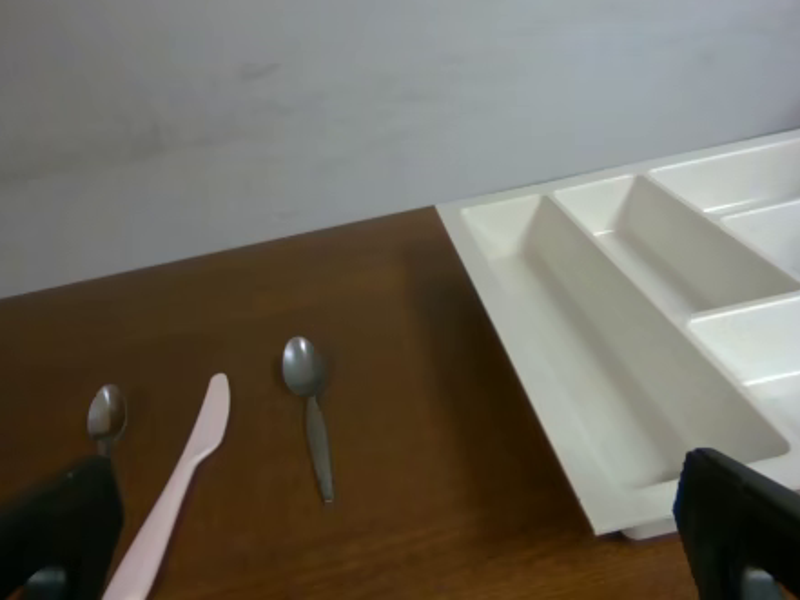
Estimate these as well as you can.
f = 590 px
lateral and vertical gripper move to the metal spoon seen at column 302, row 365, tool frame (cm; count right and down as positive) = [-7, 16]
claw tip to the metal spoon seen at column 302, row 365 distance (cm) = 31
